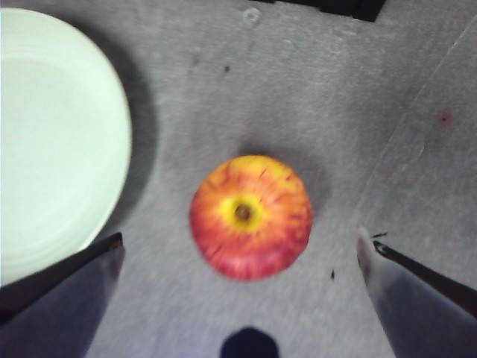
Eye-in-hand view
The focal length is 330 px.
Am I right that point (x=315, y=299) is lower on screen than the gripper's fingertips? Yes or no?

yes

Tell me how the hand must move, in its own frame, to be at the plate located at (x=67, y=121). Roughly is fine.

left by 5in, up by 1in and forward by 5in

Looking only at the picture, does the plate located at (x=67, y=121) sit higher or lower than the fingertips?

higher

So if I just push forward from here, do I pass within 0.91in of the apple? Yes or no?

yes

